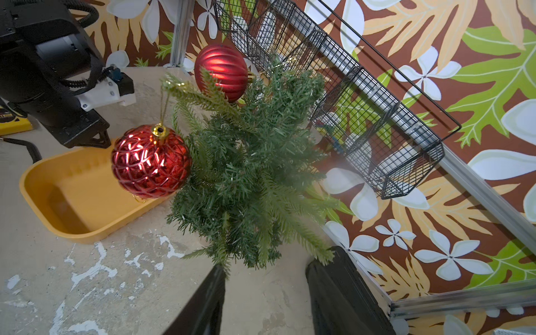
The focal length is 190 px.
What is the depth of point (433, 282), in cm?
54.7
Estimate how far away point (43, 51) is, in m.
0.227
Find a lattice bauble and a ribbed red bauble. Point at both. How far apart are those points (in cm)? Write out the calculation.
Lattice bauble: pixel (150, 162), depth: about 13.2 cm
Ribbed red bauble: pixel (222, 71), depth: about 18.5 cm
Gap across the image: about 9.3 cm
Depth gap = 18.5 - 13.2 = 5.3 cm
Straight-line distance = sqrt(gap across the image^2 + depth gap^2) = sqrt(9.3^2 + 5.3^2) = 10.7 cm
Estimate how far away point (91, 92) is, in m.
0.314
